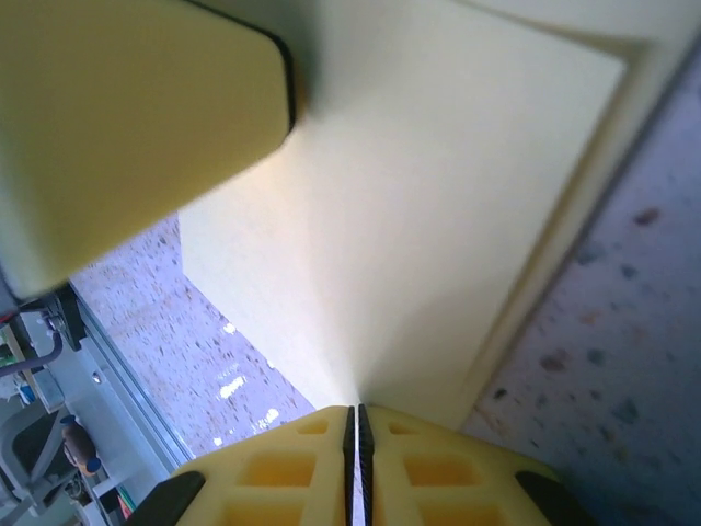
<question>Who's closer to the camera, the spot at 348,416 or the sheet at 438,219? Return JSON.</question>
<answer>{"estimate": "sheet at 438,219"}</answer>
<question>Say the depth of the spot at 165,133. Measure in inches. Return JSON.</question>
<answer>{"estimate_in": 2.0}</answer>
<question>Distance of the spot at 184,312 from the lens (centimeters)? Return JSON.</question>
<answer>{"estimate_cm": 15.2}</answer>
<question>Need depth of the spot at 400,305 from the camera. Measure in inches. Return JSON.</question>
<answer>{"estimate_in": 2.9}</answer>
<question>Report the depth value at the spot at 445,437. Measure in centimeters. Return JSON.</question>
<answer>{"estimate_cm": 7.3}</answer>
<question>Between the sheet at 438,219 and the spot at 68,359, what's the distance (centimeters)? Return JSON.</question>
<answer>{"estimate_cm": 50.3}</answer>
